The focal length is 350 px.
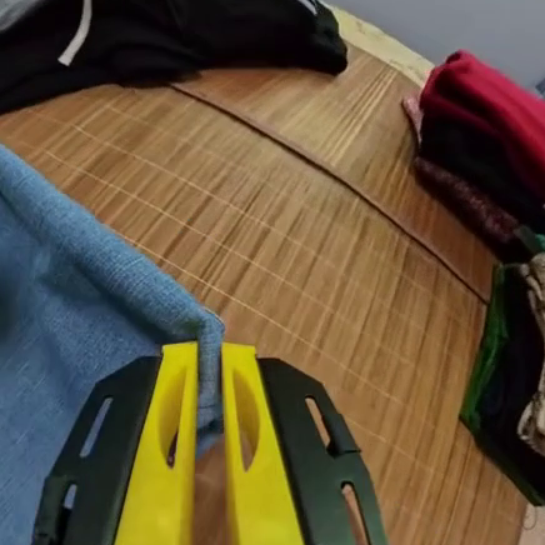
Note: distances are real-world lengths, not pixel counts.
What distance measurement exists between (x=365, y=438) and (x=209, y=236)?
272mm

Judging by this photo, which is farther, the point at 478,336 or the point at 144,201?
the point at 478,336

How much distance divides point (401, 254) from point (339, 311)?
0.501 ft

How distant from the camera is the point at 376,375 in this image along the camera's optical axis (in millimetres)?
373

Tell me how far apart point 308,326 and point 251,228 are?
5.10 inches

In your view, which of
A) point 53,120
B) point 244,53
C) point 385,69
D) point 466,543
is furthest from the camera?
point 385,69

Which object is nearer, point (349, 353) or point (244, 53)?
point (349, 353)

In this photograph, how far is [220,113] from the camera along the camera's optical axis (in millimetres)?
493

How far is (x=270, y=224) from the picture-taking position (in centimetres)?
41.8

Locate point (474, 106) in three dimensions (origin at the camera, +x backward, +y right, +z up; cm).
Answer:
(-44.5, 28.8, 24.8)

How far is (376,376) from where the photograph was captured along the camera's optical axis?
37.2cm

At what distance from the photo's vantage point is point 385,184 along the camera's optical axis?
0.538 meters

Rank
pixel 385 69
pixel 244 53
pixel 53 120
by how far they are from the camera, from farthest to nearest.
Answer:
pixel 385 69 → pixel 244 53 → pixel 53 120

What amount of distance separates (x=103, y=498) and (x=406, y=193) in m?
0.582

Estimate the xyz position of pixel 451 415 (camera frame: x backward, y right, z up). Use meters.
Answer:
(-0.390, 0.234, -0.165)

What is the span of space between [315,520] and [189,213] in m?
0.366

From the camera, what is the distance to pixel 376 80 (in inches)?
29.15

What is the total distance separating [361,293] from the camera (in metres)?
0.418

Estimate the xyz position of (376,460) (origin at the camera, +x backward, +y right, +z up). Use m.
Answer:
(-0.323, 0.116, -0.189)

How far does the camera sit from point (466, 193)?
57.5 cm

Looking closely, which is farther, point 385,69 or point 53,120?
point 385,69

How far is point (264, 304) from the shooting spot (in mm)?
363

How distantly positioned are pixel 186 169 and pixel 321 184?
0.591 feet
